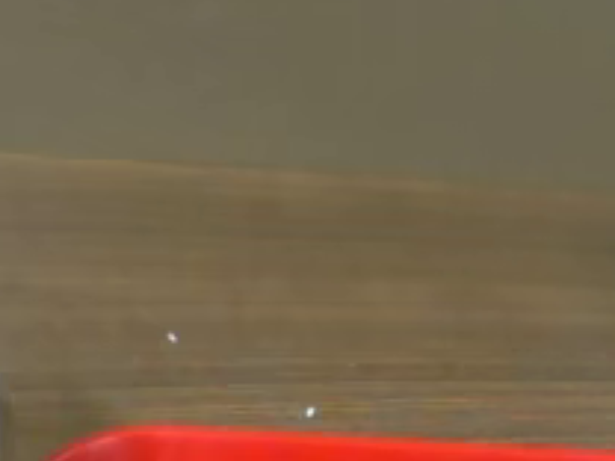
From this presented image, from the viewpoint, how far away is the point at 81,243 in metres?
0.512

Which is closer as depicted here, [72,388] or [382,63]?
[72,388]

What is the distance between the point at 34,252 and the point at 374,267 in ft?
0.572

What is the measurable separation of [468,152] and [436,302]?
172mm

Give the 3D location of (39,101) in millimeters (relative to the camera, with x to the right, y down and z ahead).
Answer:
(-154, -74, 592)

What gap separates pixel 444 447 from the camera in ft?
1.198

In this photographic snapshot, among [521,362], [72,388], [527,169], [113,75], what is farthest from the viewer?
[527,169]

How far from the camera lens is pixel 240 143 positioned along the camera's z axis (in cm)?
61.9

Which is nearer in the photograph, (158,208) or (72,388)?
(72,388)

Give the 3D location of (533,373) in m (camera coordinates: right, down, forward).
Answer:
(0.109, 0.069, 0.451)

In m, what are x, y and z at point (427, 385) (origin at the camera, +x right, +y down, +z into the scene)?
(0.055, 0.071, 0.431)

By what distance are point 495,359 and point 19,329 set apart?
21.9cm

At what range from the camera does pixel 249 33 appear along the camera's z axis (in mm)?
589

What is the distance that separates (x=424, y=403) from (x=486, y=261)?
15.3 centimetres

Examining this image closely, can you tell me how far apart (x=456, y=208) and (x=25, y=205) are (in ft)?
0.837

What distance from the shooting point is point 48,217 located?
21.01 inches

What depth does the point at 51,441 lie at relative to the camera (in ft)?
1.219

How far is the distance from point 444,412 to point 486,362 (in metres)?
0.049

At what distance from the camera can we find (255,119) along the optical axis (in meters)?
0.613

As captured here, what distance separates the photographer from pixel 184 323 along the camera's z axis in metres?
0.454

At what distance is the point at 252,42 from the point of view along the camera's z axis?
59.1 centimetres

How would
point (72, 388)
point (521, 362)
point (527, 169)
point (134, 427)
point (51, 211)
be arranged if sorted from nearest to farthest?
1. point (134, 427)
2. point (72, 388)
3. point (521, 362)
4. point (51, 211)
5. point (527, 169)

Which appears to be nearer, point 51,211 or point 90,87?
point 51,211
